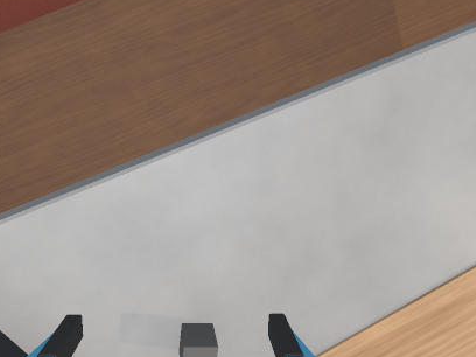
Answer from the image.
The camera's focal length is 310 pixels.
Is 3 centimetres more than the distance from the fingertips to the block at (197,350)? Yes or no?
No.

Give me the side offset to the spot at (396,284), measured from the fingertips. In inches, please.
Roughly 5.5 inches right.

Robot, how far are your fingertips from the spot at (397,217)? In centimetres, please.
15.2 centimetres from the fingertips.

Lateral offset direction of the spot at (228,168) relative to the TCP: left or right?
Right, that's it.

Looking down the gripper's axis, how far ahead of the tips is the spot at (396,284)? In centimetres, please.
About 7.4 centimetres.

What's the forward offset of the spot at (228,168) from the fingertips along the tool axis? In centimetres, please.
5.3 centimetres along the approach axis.

